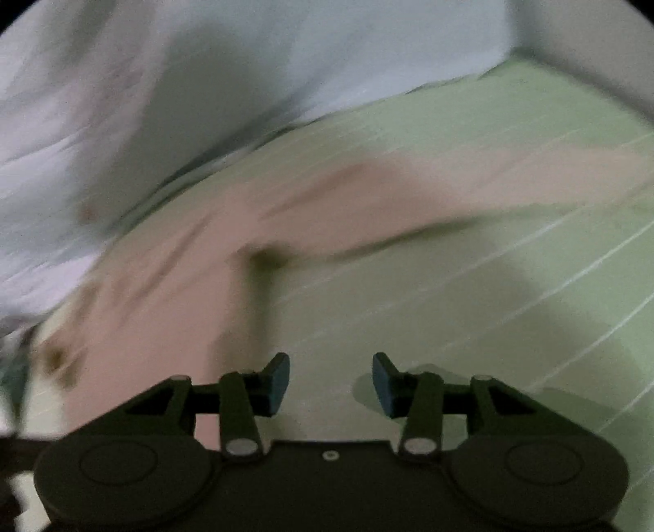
* **the surface at (370, 278) depth value:** 23.3 cm
* **which farther the surface at (470, 224) or the surface at (203, 100):** the surface at (203, 100)
* **point-to-point distance the surface at (460, 423)–the surface at (203, 100):** 51.4 cm
* **straight-line distance the surface at (470, 224) to the surface at (381, 78):** 35.0 cm
